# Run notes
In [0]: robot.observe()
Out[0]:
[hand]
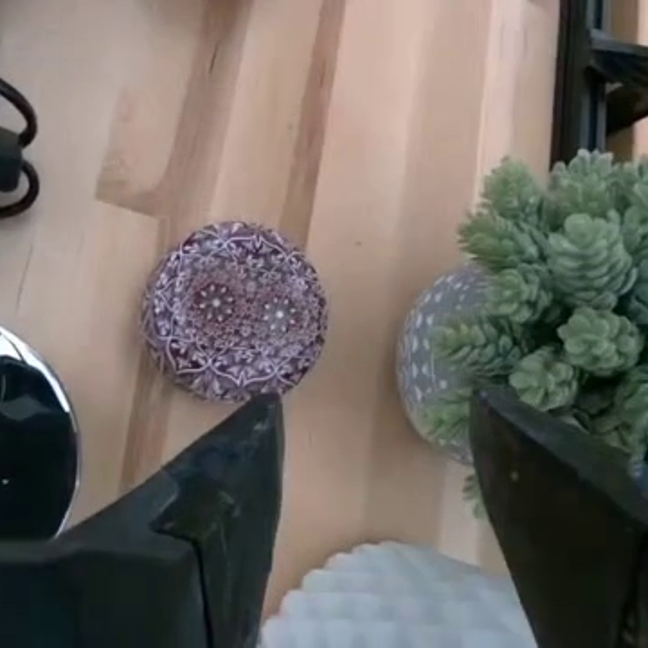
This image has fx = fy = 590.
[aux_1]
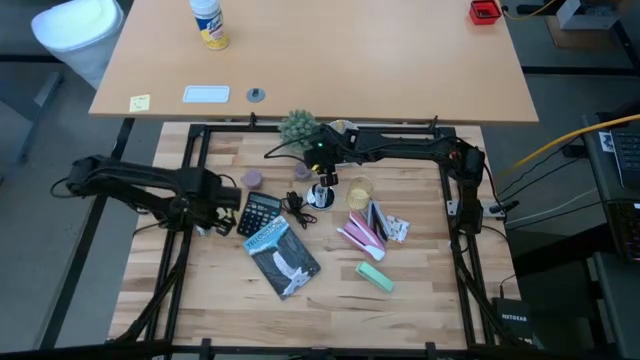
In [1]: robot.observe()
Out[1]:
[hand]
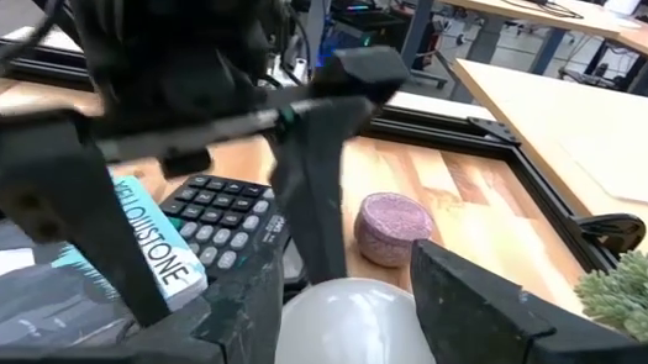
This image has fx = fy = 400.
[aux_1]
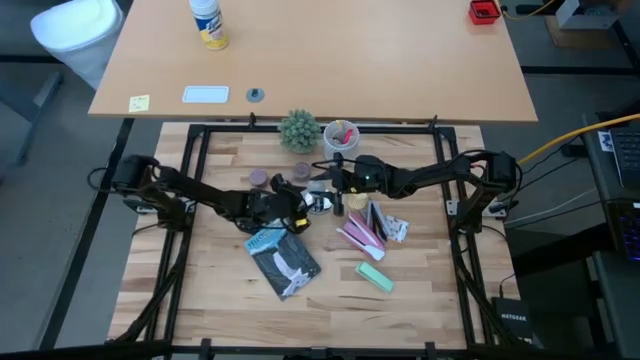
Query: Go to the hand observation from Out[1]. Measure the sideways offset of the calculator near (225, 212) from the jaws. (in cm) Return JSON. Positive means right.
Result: {"right_cm": -6.6}
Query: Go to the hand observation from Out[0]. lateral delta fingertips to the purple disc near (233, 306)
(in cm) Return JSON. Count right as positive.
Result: {"right_cm": -3.8}
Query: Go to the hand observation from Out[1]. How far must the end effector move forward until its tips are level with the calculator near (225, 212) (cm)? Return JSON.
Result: {"value_cm": 14.7}
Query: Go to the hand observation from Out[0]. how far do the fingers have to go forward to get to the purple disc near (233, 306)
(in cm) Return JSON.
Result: {"value_cm": 8.7}
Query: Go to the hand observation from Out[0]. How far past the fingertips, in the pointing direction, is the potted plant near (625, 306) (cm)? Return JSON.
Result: {"value_cm": 6.3}
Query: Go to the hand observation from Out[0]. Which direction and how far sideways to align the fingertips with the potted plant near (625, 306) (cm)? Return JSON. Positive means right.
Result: {"right_cm": 7.9}
